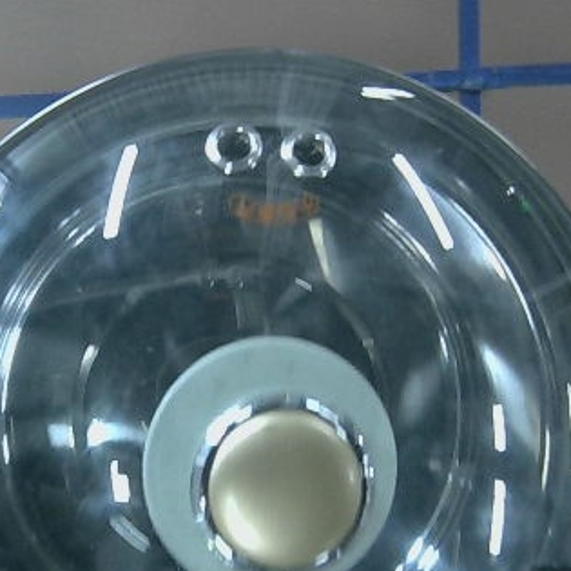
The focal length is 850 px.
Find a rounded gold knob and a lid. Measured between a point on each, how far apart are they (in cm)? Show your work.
Rounded gold knob: pixel (287, 483), depth: about 20.2 cm
Lid: pixel (251, 352), depth: about 21.1 cm
Difference across the image: about 3.3 cm
Depth difference = 21.1 - 20.2 = 0.9 cm
Straight-line distance = sqrt(difference across the image^2 + depth difference^2) = sqrt(3.3^2 + 0.9^2) = 3.4 cm
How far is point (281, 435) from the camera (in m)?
0.202
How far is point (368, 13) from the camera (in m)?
0.387
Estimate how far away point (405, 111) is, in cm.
24.7
